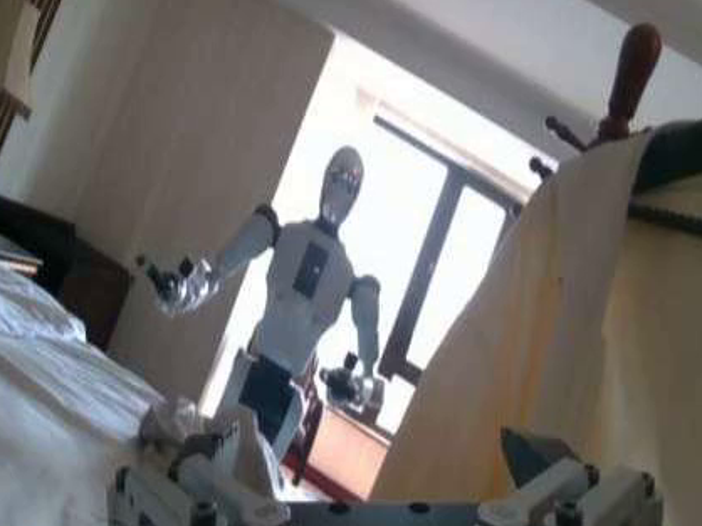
Question: Locate any cloth with one point. Answer NOT_FOUND if you can't see it.
Answer: (686, 352)

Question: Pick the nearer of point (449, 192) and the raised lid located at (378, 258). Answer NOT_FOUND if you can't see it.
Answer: NOT_FOUND

